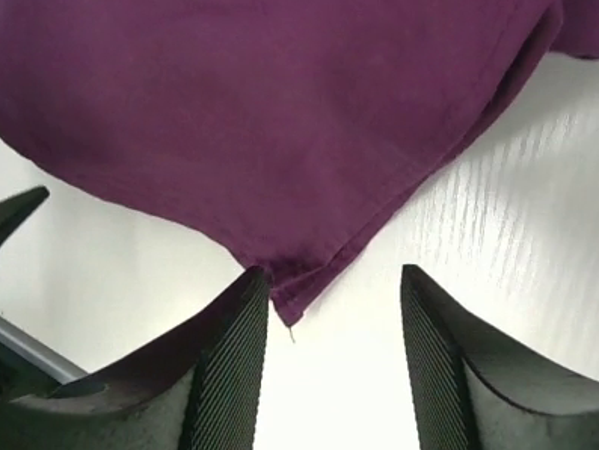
From where the picture was taken, point (332, 265) is about 8.9 in away.
From the viewpoint of this photo, point (445, 322) is 4.2 in away.
From the lens, point (512, 166) is about 7.1 in away.
In the real scene, point (554, 213) and point (332, 265) are separated by 3.4 in, point to point.
As for point (230, 382) and point (583, 200), the farther away is point (583, 200).
The estimated depth of point (554, 213) from the camera is 6.9 in.
From where the picture was taken, point (290, 283) is about 9.4 in away.
Between point (290, 283) and point (445, 322), the distance is 5.3 in.
